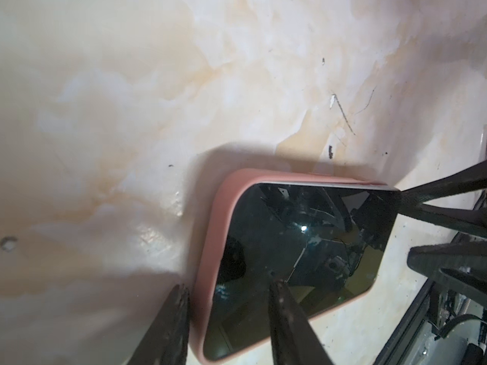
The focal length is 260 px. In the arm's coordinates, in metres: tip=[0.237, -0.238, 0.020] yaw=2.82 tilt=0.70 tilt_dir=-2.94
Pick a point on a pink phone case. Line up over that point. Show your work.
Pink phone case: pixel (209, 253)
Where the gripper would land: (225, 301)
Gap right in the image ≈ -0.004 m
Gap up in the image ≈ 0.018 m
Image right, in the arm's axes = (cos(yaw), sin(yaw)) = (cos(2.82), sin(2.82)) = (-0.949, 0.316)
Image up, in the arm's axes = (-sin(yaw), cos(yaw)) = (-0.316, -0.949)
Move = gap right × image right + gap up × image up = -0.004 × (-0.949, 0.316) + 0.018 × (-0.316, -0.949) = (-0.002, -0.018) m
New position = tip + move = (0.237, -0.238) + (-0.002, -0.018) = (0.235, -0.256) m
Length of the move = √((-0.002)² + (-0.018)²) = 0.018 m
Lined up before the move (within 0.02 m)? 0.018 < 0.02, so yes
